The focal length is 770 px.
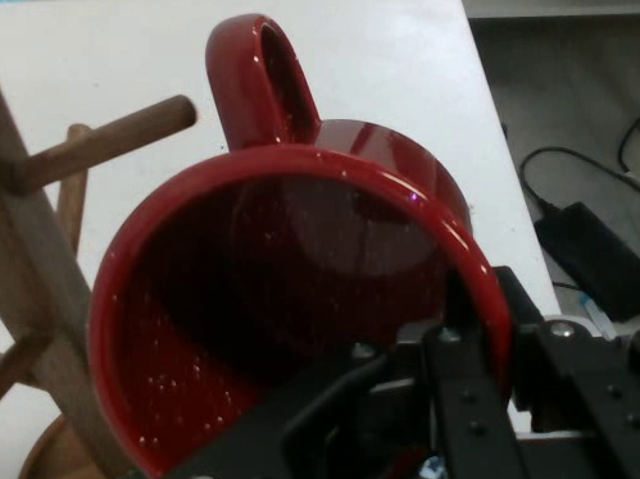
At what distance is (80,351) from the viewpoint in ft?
0.860

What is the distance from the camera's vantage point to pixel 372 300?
239mm

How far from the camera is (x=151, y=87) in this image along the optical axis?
656 millimetres

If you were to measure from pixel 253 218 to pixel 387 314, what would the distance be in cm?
5.1

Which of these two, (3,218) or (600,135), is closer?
(3,218)

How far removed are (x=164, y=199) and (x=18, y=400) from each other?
360 millimetres

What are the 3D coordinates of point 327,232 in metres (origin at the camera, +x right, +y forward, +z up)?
(0.002, 0.236, 0.002)

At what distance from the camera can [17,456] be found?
45.8 centimetres

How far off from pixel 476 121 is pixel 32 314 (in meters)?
0.459

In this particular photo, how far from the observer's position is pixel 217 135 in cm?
62.0

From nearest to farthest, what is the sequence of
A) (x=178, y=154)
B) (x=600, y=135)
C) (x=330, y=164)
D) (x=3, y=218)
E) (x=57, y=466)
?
(x=330, y=164), (x=3, y=218), (x=57, y=466), (x=178, y=154), (x=600, y=135)

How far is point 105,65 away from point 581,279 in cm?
82.5

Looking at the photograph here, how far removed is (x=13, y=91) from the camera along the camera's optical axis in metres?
0.652

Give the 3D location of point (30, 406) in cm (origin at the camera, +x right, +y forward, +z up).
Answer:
(-17.2, 47.7, -9.9)

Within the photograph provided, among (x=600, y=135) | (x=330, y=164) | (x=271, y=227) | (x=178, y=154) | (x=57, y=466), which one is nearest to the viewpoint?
(x=330, y=164)

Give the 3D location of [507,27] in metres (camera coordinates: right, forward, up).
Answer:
(0.396, 1.620, 0.450)

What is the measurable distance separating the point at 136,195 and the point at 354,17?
27.8cm

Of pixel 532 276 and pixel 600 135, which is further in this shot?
pixel 600 135

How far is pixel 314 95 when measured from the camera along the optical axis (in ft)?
2.133

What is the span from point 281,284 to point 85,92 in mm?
466

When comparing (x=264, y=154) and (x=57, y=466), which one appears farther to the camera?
(x=57, y=466)

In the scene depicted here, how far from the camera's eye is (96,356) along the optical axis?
0.598 ft

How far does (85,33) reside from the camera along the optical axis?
701mm
